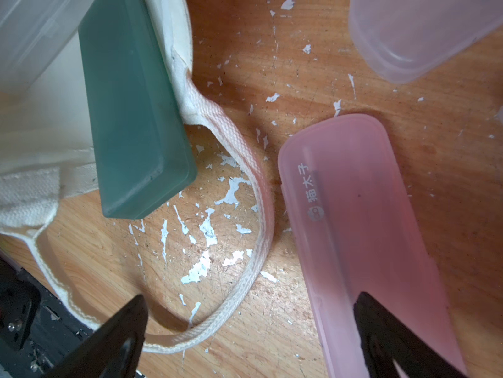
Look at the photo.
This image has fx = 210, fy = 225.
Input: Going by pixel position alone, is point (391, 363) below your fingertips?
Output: yes
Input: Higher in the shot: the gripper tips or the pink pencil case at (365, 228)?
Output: the pink pencil case at (365, 228)
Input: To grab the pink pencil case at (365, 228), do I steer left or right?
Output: right
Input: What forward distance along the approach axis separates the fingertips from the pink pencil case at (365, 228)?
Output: 2.2in
